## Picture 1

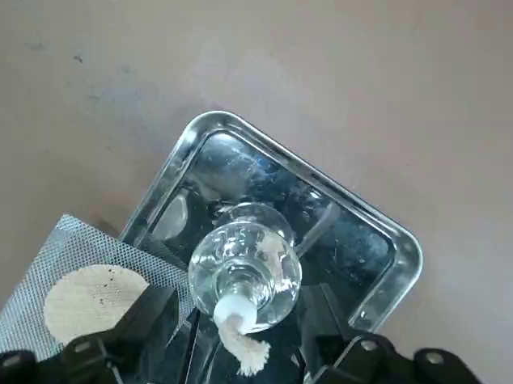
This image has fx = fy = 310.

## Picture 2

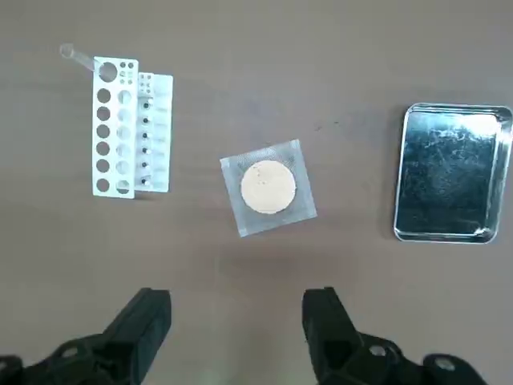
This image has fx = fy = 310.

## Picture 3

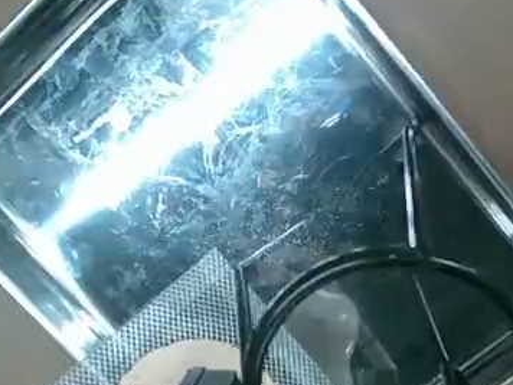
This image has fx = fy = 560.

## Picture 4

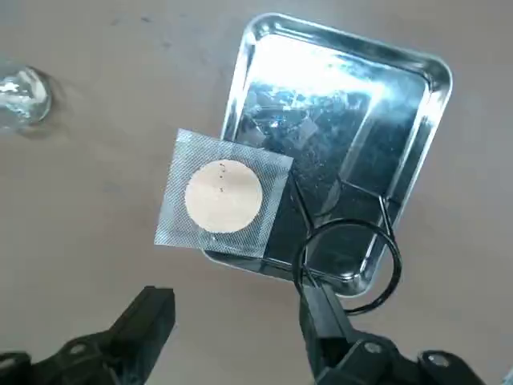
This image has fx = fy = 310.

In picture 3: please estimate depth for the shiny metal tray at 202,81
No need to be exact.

26 centimetres

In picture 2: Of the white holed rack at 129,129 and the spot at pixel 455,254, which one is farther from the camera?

The spot at pixel 455,254

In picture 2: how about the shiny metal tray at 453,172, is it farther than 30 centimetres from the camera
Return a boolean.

True

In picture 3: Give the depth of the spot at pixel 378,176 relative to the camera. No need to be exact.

26 centimetres

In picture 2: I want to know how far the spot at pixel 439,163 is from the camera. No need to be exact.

60 centimetres

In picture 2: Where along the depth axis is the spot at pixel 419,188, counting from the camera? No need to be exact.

60 centimetres

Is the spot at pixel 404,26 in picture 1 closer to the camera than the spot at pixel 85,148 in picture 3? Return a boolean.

True

